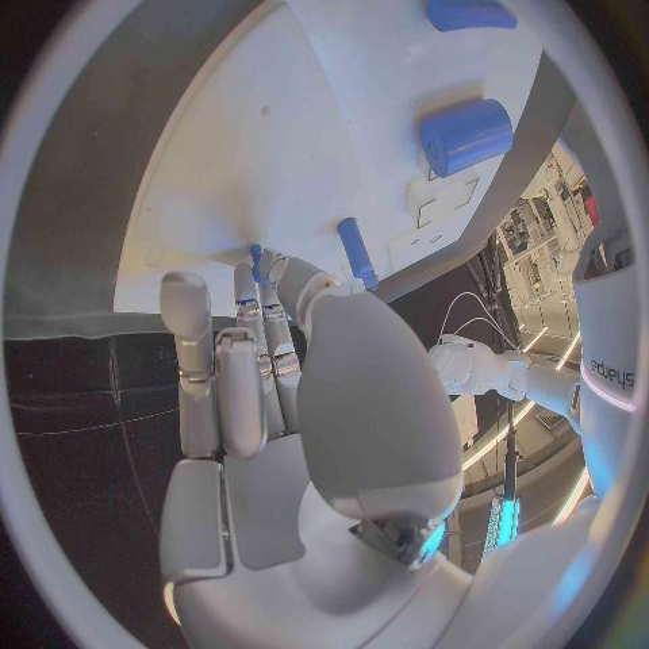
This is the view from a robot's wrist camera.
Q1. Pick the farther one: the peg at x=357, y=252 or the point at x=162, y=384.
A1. point at x=162, y=384

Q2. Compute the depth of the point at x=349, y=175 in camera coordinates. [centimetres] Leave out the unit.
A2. 10.9

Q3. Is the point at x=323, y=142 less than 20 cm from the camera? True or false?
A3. True

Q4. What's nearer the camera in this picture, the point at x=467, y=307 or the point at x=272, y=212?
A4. point at x=272, y=212

